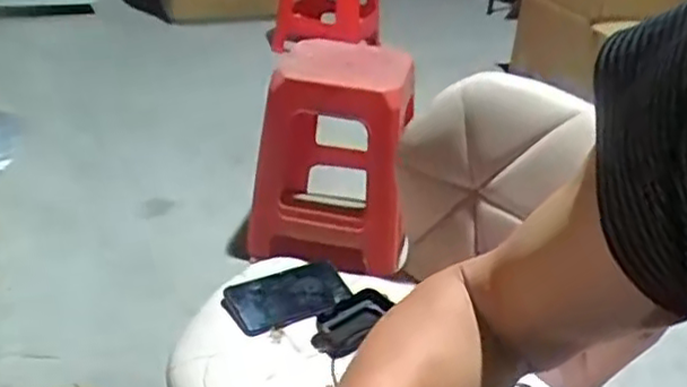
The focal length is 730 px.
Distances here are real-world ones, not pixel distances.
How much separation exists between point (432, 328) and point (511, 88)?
0.539 metres

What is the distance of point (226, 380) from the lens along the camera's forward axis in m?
0.803

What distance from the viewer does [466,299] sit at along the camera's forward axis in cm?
42.2

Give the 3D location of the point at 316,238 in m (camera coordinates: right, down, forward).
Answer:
(-0.061, 0.103, 1.685)

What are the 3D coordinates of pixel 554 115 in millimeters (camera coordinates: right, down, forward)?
(256, -94, 885)

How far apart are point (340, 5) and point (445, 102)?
5.281 ft

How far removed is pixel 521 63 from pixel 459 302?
6.897 ft

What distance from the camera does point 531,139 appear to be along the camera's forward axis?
2.911 feet

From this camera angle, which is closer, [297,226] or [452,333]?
[452,333]

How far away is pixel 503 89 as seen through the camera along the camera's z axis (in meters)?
0.886

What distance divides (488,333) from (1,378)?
1.374 m

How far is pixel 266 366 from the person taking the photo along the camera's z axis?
0.826 metres

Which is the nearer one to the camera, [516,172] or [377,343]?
[377,343]

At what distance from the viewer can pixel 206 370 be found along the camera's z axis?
812 millimetres

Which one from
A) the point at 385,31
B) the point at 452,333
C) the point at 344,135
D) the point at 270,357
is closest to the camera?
the point at 452,333

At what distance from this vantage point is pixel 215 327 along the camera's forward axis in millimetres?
881

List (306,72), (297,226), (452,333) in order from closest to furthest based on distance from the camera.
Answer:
(452,333), (306,72), (297,226)

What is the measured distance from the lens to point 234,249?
1827 millimetres

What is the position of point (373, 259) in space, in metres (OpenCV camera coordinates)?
(0.073, 0.161, 1.776)

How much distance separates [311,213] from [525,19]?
109.2 centimetres

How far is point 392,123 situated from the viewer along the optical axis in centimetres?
157.6

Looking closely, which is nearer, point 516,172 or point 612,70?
point 612,70

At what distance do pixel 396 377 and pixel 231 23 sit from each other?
260.5 centimetres
